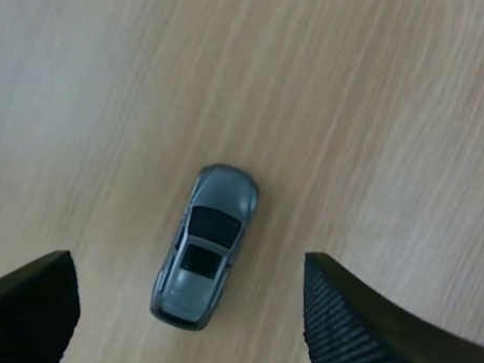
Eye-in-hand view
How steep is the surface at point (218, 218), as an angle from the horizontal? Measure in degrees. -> 11
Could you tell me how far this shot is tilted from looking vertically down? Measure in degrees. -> 5
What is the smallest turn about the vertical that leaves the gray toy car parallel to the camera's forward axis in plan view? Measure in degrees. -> 18
